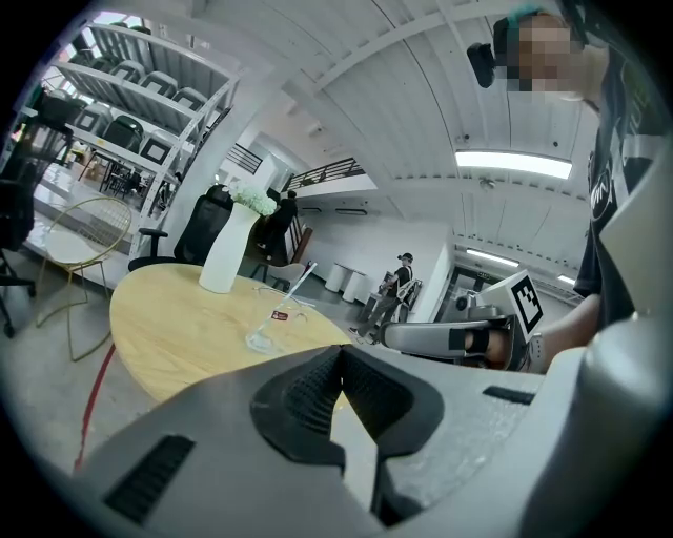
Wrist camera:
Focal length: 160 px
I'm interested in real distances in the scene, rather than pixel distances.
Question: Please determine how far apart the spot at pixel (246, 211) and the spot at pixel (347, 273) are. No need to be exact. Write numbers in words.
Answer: three hundred eighty-nine centimetres

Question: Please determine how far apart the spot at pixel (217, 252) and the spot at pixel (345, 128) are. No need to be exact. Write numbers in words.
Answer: two hundred forty-three centimetres

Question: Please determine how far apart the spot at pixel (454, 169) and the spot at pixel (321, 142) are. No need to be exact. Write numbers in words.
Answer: six hundred ninety-five centimetres

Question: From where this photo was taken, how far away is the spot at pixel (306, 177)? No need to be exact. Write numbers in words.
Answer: five hundred seventy-two centimetres

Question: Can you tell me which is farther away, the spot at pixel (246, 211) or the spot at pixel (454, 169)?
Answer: the spot at pixel (454, 169)

